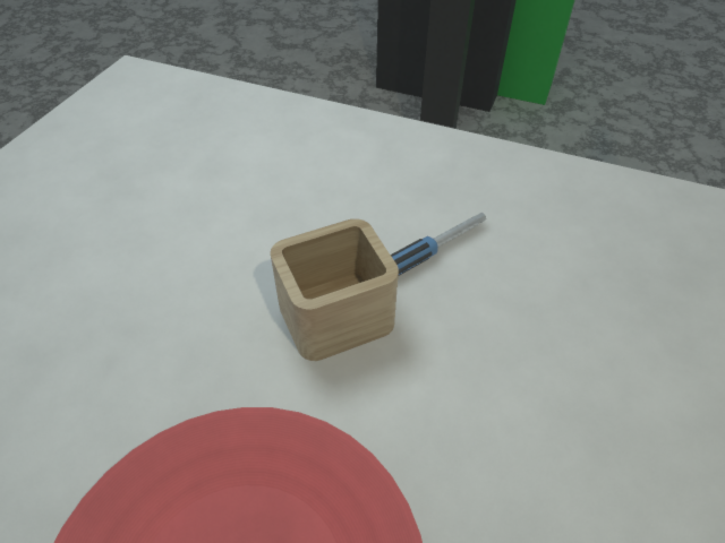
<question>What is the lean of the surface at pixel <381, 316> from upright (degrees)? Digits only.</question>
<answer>0</answer>
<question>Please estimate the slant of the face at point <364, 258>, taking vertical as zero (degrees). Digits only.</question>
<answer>0</answer>
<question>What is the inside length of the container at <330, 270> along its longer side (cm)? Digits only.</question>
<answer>6</answer>
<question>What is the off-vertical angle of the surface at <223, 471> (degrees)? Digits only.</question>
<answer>70</answer>
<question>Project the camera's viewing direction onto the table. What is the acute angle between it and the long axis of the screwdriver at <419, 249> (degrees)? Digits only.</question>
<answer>54</answer>
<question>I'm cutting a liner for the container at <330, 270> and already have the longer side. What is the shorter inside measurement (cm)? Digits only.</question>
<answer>5</answer>
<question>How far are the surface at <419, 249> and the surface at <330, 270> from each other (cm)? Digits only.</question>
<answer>8</answer>
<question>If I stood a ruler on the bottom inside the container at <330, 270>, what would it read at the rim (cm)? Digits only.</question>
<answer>6</answer>
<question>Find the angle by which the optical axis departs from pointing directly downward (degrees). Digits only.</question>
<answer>41</answer>
